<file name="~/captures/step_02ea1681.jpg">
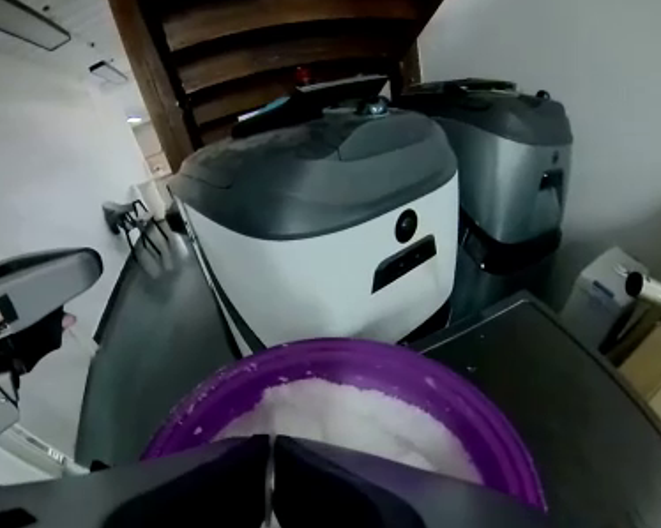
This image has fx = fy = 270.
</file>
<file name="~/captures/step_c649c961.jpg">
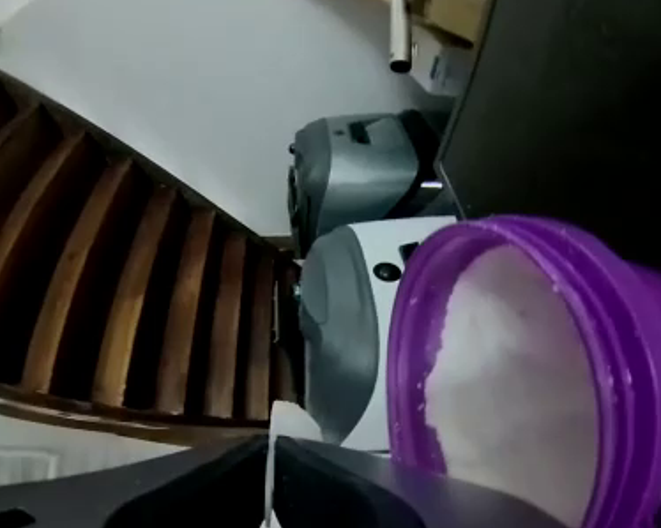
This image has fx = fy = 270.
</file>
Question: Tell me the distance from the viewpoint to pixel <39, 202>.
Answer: 650 mm

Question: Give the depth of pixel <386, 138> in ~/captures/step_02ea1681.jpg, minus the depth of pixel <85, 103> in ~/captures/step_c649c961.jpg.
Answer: -484 mm

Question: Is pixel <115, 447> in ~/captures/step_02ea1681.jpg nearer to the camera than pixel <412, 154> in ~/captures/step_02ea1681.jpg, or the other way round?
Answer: pixel <412, 154> in ~/captures/step_02ea1681.jpg

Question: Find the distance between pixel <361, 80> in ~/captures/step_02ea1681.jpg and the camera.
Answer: 345 mm

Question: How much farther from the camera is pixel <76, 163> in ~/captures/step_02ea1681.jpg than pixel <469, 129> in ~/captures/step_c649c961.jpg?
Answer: 1676 mm

